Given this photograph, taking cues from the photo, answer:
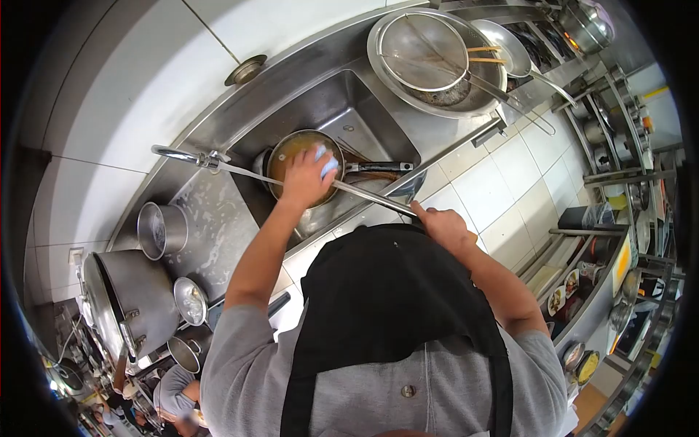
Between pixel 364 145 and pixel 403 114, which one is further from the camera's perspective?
pixel 364 145

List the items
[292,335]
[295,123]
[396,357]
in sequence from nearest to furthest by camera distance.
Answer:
[396,357] < [292,335] < [295,123]

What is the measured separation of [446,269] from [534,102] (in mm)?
867

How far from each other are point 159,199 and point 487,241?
1.785m

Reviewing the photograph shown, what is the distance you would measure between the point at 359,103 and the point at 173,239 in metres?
0.802

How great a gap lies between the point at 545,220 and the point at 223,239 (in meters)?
2.100

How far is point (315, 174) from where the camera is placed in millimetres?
491

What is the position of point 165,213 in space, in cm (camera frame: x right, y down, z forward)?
(-59.7, -0.8, 54.1)

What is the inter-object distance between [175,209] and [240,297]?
1.661 feet

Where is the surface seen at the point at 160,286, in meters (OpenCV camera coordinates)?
(-0.609, 0.229, 0.496)

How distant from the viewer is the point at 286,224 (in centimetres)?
43.8

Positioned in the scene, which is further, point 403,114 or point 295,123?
point 295,123

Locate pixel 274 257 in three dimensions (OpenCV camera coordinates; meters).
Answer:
(-0.141, 0.077, 0.395)

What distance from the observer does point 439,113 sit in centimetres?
41.7

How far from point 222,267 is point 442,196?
1.256 meters

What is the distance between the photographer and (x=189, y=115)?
405 millimetres

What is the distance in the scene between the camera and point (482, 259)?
0.383m

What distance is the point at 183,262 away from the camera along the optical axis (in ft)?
1.939

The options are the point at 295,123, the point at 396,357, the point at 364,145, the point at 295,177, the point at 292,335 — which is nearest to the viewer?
the point at 396,357

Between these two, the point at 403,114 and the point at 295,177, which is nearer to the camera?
the point at 295,177

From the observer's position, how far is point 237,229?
0.568 m

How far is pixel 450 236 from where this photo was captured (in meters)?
0.421

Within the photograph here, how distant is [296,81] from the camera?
522 mm
